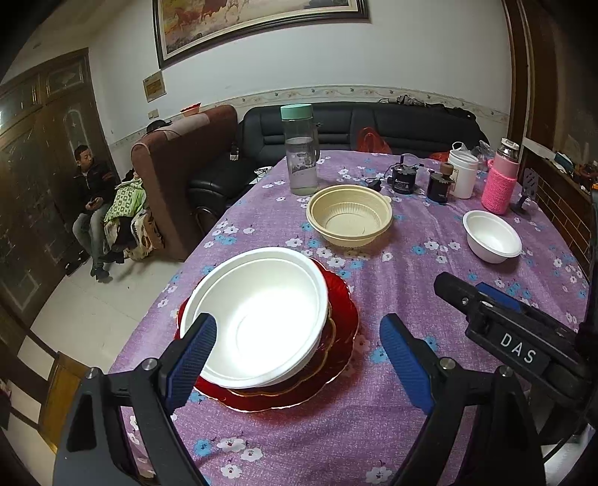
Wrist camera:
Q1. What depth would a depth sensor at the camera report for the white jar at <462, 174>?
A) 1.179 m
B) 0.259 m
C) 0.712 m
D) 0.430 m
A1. D

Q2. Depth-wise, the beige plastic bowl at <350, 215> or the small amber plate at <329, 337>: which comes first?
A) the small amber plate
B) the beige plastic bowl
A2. A

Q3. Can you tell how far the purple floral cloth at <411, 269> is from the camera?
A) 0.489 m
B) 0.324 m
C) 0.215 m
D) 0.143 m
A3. B

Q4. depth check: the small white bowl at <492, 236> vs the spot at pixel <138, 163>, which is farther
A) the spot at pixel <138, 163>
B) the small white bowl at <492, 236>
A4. A

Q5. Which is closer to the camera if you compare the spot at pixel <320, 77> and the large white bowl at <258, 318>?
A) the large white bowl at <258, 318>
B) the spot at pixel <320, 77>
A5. A

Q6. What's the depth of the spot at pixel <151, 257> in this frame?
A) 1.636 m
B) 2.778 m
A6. A

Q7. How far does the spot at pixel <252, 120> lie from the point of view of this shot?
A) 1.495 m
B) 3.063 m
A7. A

